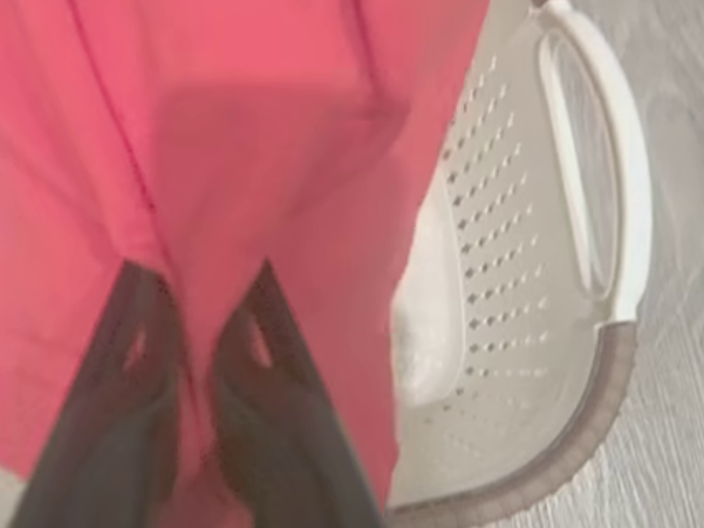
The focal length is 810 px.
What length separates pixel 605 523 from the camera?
0.44m

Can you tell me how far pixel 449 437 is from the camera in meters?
0.34

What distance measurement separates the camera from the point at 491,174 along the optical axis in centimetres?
35.5

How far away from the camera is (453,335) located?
1.341ft

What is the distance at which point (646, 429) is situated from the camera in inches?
17.55

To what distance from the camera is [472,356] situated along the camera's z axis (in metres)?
0.38

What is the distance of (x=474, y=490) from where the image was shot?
0.917 feet

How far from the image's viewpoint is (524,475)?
0.27 meters
